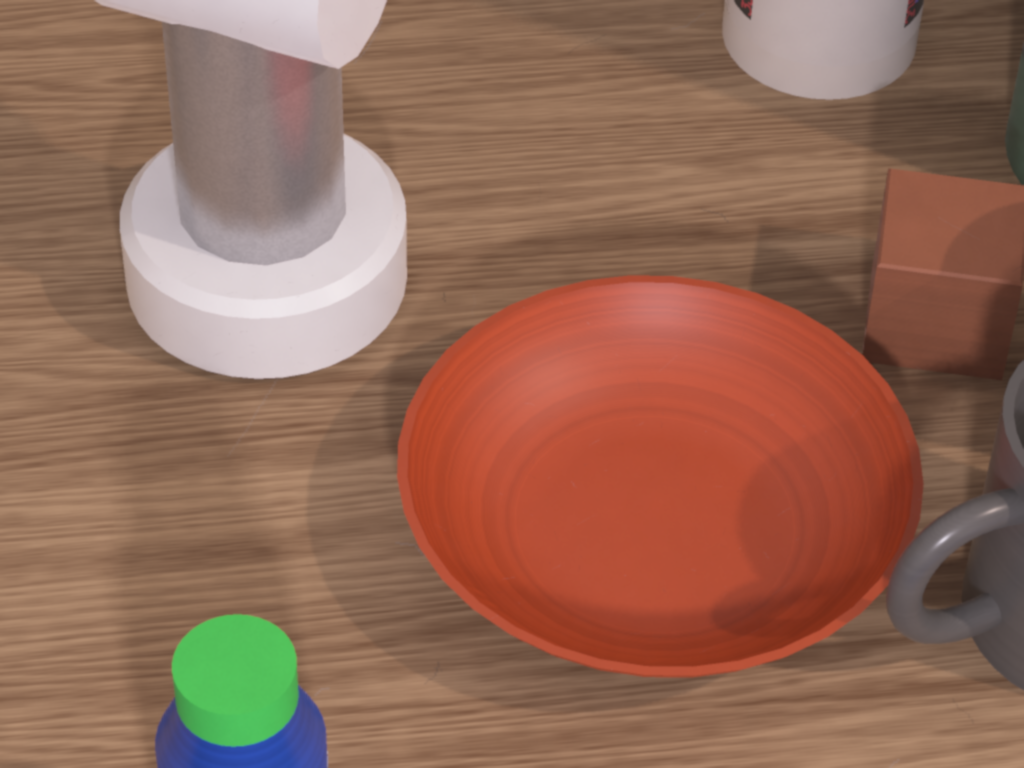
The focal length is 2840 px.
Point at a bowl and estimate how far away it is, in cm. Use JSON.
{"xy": [659, 475], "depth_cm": 85.9}
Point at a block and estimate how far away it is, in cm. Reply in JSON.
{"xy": [946, 274], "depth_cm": 86.3}
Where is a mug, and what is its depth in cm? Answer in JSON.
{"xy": [987, 559], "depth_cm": 80.0}
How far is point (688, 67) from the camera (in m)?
0.990
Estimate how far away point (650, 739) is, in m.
0.799
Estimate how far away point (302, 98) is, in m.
0.828
